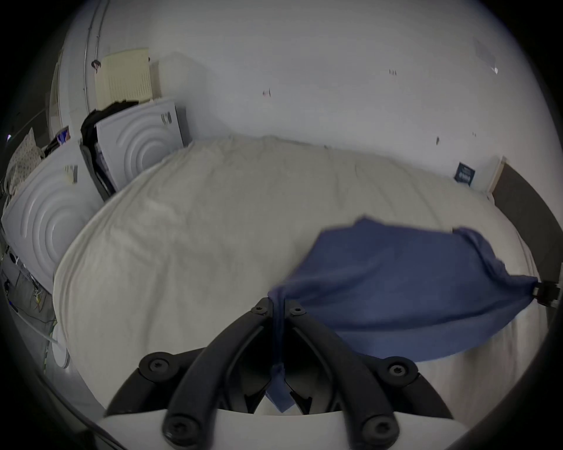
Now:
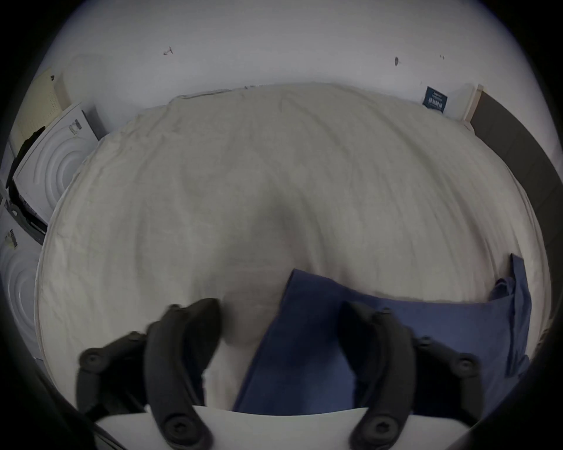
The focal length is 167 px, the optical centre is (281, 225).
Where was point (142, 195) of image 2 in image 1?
[283, 205]
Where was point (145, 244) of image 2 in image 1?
[297, 233]
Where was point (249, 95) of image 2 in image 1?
[334, 157]
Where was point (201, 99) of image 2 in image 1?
[294, 146]
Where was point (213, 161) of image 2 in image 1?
[332, 202]
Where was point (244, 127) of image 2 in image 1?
[342, 185]
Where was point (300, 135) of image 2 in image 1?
[376, 200]
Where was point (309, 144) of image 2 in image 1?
[381, 206]
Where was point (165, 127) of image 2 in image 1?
[276, 162]
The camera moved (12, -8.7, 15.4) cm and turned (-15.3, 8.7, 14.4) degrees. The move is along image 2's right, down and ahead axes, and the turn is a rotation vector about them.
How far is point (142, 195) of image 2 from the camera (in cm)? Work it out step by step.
Same point in image 1: (283, 205)
Lens distortion: too large to triangulate
Depth ~ 17.5 cm
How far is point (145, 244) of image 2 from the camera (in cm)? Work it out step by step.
Same point in image 1: (297, 233)
Lens distortion: too large to triangulate
Depth ~ 13.7 cm
